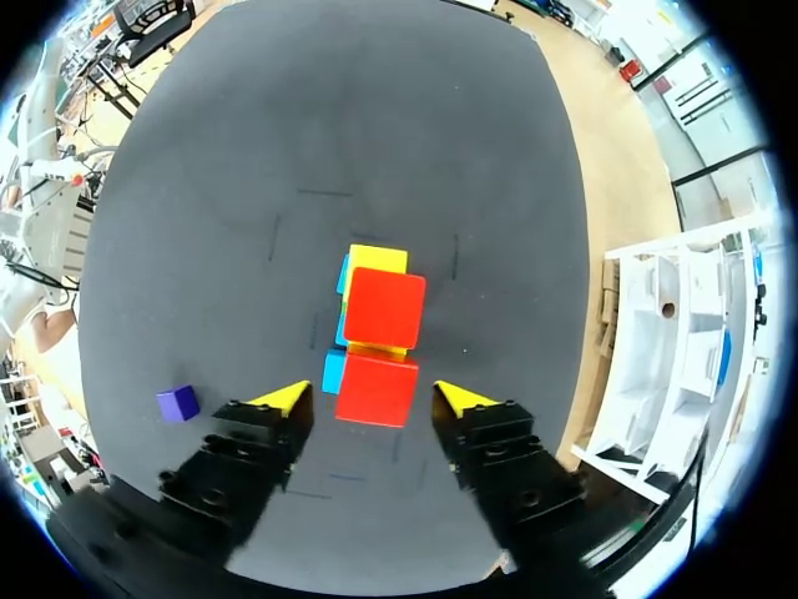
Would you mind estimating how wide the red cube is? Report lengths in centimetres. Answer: ~2.8 cm
